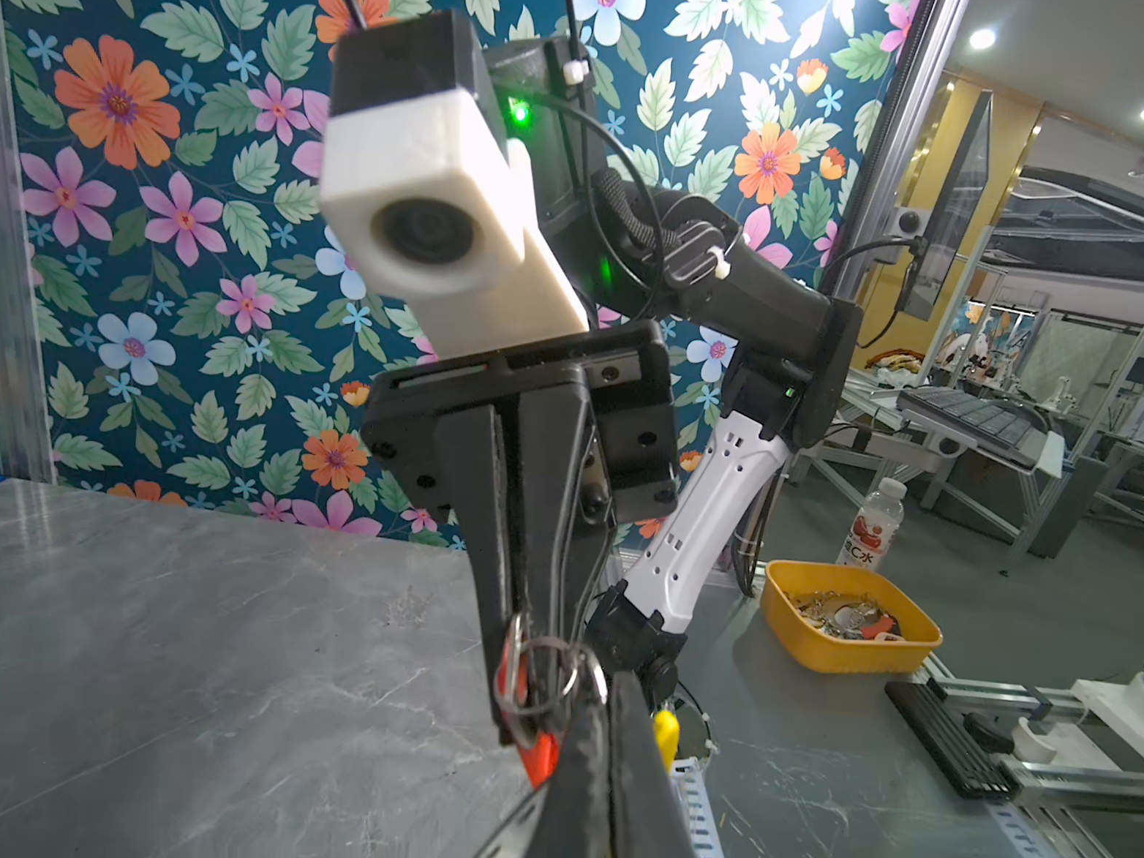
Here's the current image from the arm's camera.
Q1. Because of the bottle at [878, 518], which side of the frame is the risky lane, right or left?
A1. right

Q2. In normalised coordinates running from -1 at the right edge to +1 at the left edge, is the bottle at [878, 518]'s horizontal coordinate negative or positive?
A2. negative

